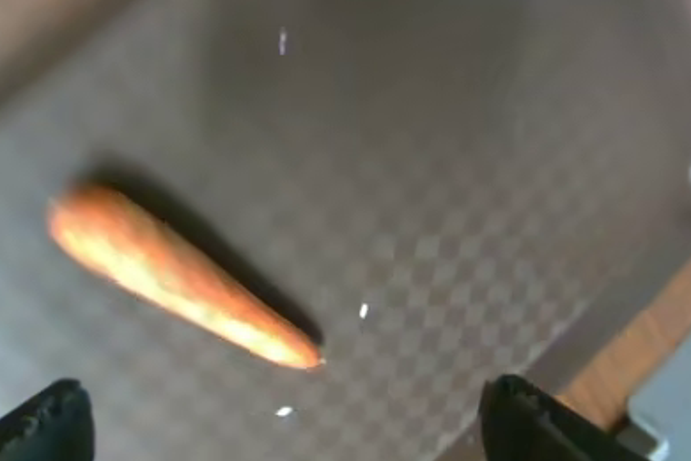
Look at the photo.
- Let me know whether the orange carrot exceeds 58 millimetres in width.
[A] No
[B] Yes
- [A]
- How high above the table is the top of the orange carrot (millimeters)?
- 22 millimetres
